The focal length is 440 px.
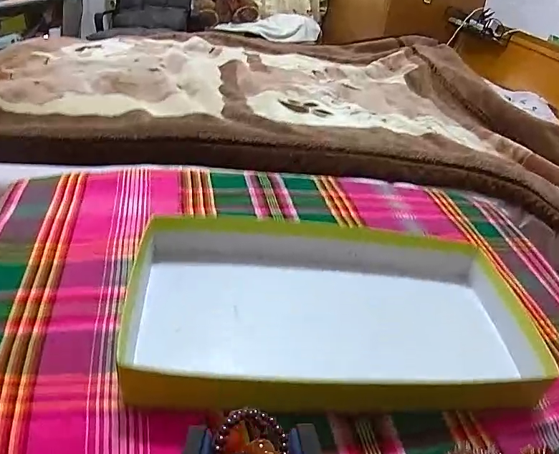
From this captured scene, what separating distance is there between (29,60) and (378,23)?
5.047 feet

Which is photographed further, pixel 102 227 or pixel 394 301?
pixel 102 227

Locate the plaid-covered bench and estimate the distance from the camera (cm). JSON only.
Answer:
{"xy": [26, 442], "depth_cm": 17.7}

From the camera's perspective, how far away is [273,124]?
753mm

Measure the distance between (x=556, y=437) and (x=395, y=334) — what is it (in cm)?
14.2

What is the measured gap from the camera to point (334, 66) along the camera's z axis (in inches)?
58.25

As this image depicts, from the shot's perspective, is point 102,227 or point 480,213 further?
point 480,213

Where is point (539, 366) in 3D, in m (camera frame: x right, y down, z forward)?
(0.186, 0.088, 0.262)

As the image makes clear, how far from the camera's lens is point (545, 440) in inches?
9.13

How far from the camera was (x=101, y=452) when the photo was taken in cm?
18.3

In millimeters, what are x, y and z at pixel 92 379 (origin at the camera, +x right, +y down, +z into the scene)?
(-105, 83, 220)

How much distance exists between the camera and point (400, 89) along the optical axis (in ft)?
4.803

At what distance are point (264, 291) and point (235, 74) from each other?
1.013 m

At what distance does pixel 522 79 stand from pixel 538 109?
0.341 meters

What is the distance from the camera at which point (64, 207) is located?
0.373 metres

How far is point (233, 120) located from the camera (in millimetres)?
794

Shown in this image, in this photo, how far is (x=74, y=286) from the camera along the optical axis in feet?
0.938

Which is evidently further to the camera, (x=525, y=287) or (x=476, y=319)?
(x=525, y=287)
